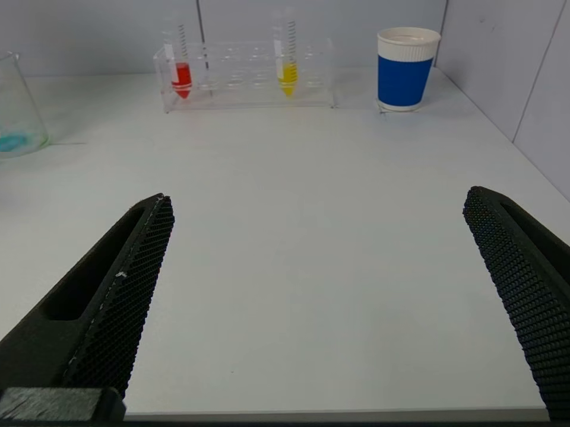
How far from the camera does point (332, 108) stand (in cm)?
53.2

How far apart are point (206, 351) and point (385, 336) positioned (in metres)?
0.11

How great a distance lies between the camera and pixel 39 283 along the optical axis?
11.51 inches

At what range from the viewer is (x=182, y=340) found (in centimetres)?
24.8

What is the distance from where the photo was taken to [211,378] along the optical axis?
0.744 ft

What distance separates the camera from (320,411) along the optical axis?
20.9 centimetres

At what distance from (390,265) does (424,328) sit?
0.193 feet

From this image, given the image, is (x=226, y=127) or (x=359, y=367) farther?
(x=226, y=127)

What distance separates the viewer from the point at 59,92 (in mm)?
625

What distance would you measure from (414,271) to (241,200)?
16.8 centimetres

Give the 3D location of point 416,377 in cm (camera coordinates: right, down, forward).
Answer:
(7.7, 9.6, 22.2)

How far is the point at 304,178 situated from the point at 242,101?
0.21m

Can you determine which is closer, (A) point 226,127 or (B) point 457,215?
(B) point 457,215

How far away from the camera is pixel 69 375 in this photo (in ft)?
0.22

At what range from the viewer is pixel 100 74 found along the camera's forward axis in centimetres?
69.1

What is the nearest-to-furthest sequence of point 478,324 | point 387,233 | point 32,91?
point 478,324
point 387,233
point 32,91

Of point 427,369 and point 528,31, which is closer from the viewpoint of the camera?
point 427,369

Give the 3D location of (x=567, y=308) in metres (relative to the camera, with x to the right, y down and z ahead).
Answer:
(0.057, 0.019, 0.077)

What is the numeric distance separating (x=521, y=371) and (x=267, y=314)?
15.8cm

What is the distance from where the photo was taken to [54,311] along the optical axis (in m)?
0.08

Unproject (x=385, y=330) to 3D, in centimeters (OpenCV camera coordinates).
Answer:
(6.5, 7.6, 24.9)

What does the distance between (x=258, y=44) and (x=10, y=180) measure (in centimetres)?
42.6

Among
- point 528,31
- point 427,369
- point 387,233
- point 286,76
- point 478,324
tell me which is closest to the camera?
point 427,369
